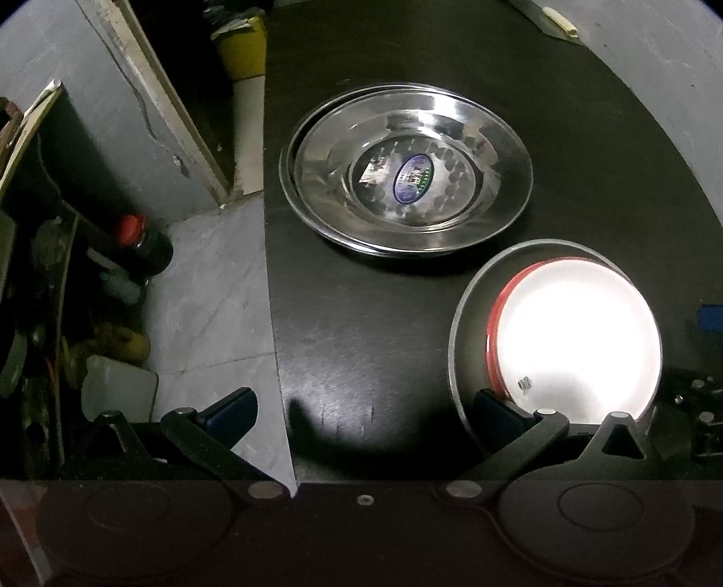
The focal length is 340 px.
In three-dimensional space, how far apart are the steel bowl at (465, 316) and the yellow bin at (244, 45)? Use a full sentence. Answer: The distance separating the steel bowl at (465, 316) and the yellow bin at (244, 45) is roughly 171.8 centimeters.
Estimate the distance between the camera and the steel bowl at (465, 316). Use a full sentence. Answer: By my estimate, the steel bowl at (465, 316) is 14.4 centimeters from the camera.
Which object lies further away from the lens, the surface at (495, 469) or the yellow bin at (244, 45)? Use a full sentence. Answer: Checking the surface at (495, 469) against the yellow bin at (244, 45), the farther from the camera turns out to be the yellow bin at (244, 45).
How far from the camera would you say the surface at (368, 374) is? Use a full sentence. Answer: The surface at (368, 374) lies at roughly 18.7 centimeters from the camera.
